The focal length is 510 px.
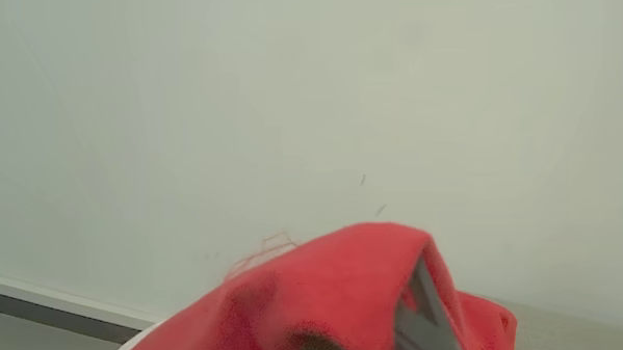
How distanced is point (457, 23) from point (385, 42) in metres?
0.085

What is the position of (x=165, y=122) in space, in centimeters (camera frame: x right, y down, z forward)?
(-18.6, -6.7, 71.1)

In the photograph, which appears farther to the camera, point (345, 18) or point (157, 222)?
point (157, 222)

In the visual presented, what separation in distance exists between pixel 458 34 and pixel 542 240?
0.283m

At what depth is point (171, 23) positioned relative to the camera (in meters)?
0.668

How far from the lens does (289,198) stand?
70.1 centimetres

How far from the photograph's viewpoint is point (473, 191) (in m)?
0.627

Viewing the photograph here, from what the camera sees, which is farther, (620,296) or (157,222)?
(157,222)

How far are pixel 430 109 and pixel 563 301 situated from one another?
1.069 ft

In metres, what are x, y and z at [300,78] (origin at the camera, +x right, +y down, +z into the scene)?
(-0.011, -0.117, 0.645)

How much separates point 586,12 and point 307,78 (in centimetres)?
32.8

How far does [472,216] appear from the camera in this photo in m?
0.638

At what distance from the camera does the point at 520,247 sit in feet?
2.076

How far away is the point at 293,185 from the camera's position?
0.692 metres

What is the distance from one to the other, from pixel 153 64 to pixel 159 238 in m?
0.246

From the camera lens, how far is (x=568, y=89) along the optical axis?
56.0 cm

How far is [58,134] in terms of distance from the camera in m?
0.761

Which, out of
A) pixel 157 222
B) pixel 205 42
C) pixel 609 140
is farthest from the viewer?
pixel 157 222

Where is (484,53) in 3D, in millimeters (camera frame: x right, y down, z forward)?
(199, -141, 575)

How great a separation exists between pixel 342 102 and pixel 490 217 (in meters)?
0.240

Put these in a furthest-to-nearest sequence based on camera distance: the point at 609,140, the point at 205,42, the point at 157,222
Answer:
the point at 157,222
the point at 205,42
the point at 609,140

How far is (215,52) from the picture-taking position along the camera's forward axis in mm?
664

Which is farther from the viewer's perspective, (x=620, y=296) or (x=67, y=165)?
(x=67, y=165)
